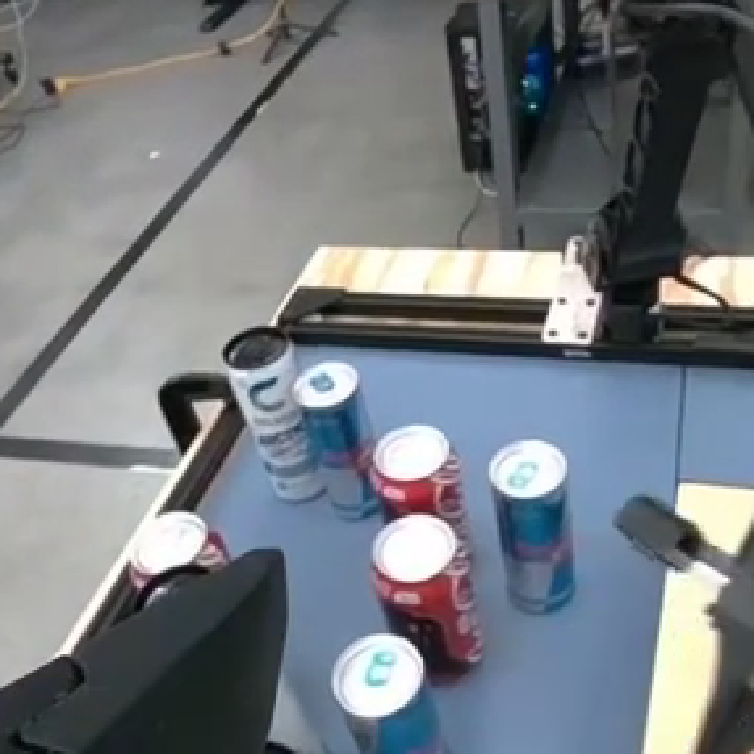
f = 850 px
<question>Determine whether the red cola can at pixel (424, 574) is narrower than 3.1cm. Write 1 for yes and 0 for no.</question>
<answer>0</answer>
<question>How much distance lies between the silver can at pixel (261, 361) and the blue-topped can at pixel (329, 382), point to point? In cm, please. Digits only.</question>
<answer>5.8</answer>
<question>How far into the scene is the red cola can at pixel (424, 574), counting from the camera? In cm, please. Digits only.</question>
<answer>54.4</answer>
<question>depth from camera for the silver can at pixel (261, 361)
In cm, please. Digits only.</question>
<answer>68.5</answer>
